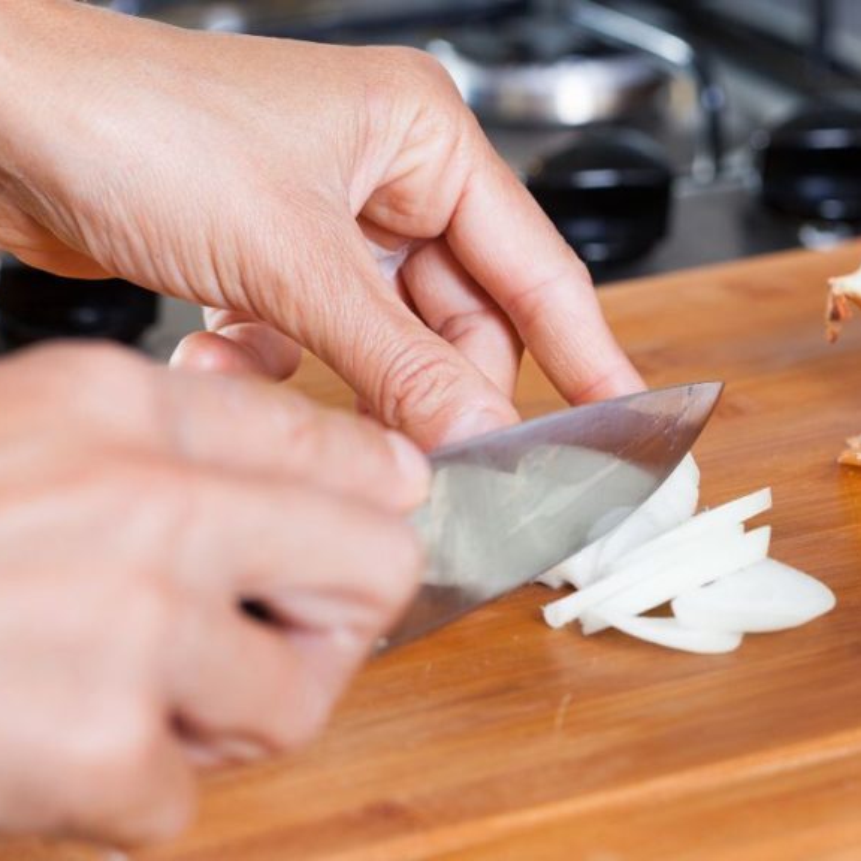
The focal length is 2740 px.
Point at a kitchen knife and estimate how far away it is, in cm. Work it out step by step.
Position in the image: (541, 494)
Endpoints: (378, 643), (719, 383)
Span in pixels = √((719 - 378)² + (643 - 383)²) = 429 px
Physical span ≈ 9.8 cm
Depth = focal length · physical span / span in pixels = 2740 · 9.8 / 429 = 62.6 cm
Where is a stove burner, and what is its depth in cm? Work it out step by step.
Position in the image: (550, 73)
Endpoints: (431, 53), (664, 88)
Span in pixels = √((664 - 431)² + (88 - 53)²) = 236 px
Physical span ≈ 9.6 cm
Depth = focal length · physical span / span in pixels = 2740 · 9.6 / 236 = 111.5 cm
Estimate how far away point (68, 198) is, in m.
0.668
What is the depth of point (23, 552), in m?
0.488
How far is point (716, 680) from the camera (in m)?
0.604
